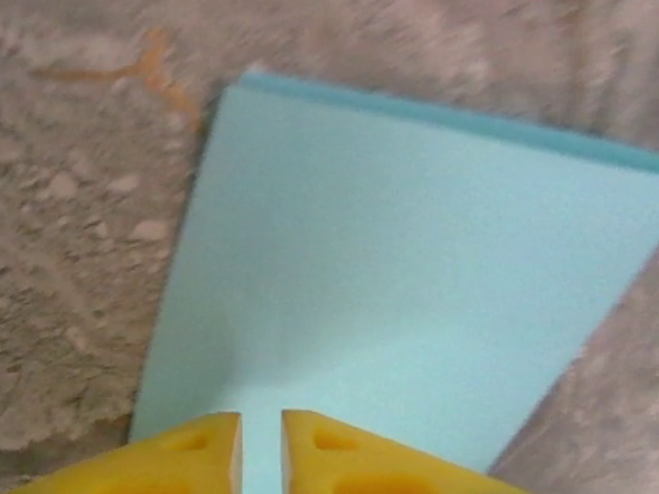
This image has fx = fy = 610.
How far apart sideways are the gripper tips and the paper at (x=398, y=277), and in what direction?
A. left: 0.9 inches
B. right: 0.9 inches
B
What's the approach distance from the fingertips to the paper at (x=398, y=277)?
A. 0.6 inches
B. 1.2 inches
A
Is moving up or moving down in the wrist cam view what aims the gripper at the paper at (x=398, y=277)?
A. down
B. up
B
